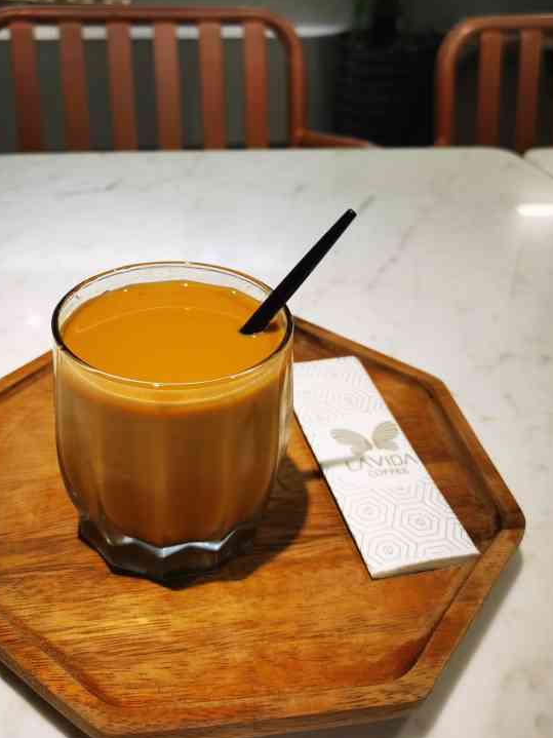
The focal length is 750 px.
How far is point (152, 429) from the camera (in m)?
0.234
